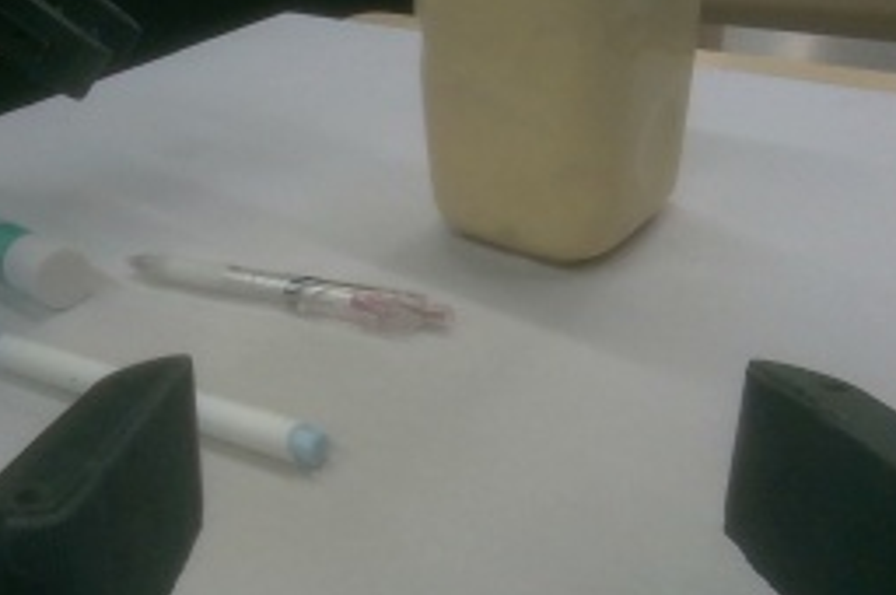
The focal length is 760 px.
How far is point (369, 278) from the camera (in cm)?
30.6
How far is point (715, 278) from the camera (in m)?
0.281
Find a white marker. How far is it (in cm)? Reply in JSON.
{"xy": [239, 425], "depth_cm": 23.1}
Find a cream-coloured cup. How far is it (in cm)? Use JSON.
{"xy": [558, 8], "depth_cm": 23.4}
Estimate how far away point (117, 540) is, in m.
0.071
